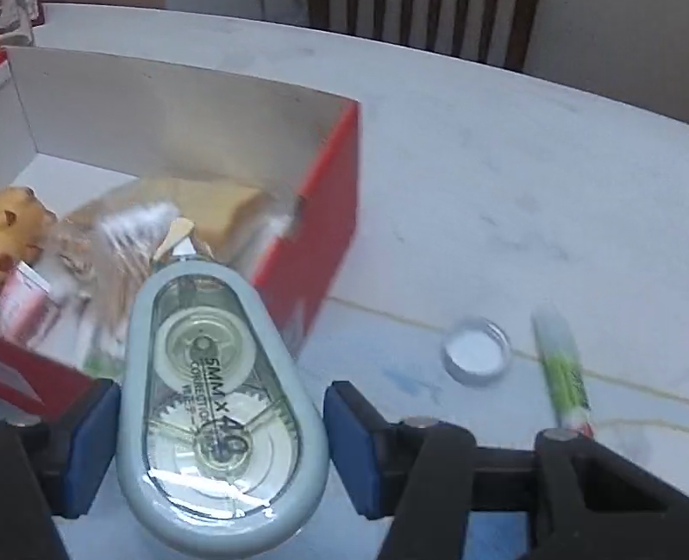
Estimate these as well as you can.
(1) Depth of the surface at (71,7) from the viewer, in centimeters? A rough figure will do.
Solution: around 67 cm
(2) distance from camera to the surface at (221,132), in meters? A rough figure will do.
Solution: around 0.41 m
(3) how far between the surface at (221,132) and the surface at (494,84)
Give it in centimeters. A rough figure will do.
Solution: around 28 cm
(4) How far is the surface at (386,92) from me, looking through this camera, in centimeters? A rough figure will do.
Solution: around 55 cm
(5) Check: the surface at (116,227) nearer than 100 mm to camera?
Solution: no
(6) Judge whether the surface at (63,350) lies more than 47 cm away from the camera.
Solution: no
